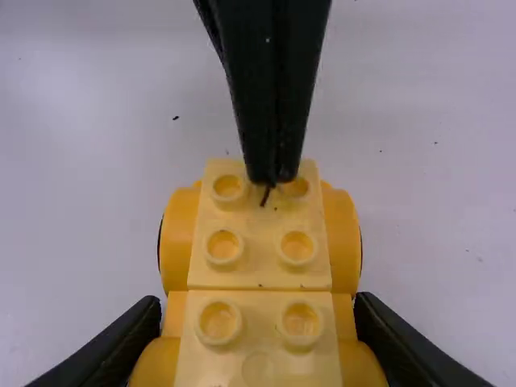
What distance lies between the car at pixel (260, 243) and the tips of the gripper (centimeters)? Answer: 3.4
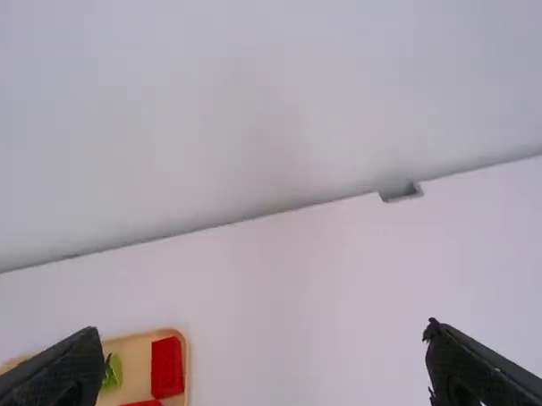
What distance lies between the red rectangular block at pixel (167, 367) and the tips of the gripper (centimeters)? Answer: 35.9
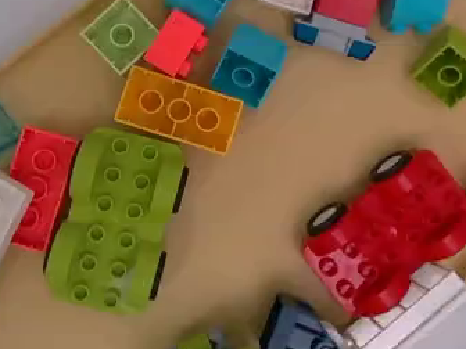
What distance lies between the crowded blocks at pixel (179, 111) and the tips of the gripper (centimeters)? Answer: 20.9
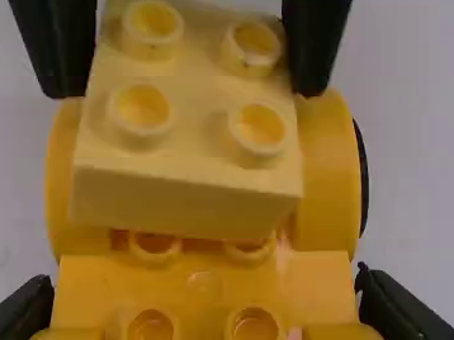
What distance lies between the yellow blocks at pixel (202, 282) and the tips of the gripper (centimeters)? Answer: 1.4
